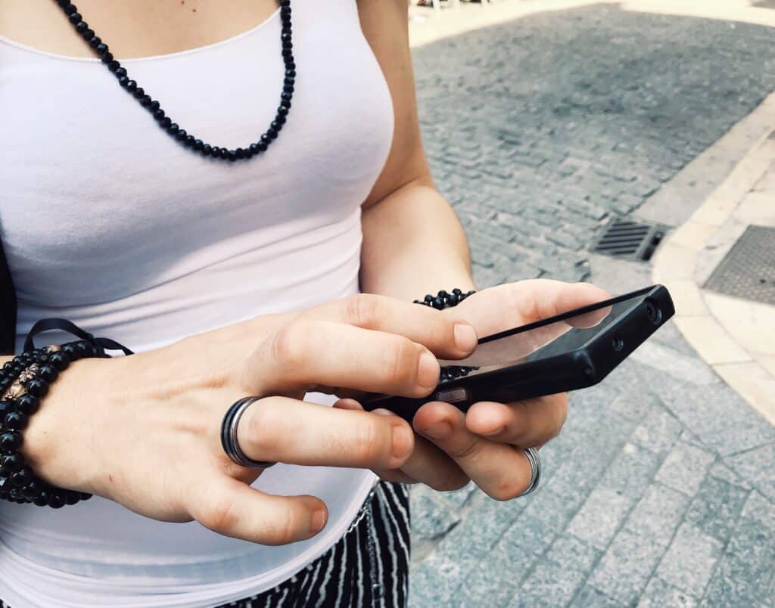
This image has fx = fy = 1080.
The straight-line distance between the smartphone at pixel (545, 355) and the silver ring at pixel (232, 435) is 117 mm.
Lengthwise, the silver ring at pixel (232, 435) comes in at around 22 mm.
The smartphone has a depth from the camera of 396 mm.
